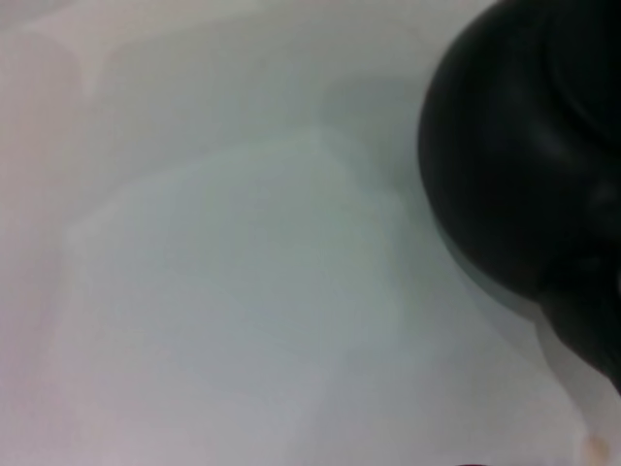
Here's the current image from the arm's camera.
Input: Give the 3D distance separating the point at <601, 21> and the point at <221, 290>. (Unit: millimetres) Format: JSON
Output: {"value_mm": 165}
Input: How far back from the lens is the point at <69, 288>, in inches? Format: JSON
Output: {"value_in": 9.3}
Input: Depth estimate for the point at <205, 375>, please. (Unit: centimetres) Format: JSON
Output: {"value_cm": 22.6}
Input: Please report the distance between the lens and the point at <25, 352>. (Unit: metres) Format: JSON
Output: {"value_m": 0.226}
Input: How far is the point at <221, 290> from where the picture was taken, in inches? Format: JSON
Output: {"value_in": 9.4}
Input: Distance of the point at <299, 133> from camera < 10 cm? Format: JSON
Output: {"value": false}
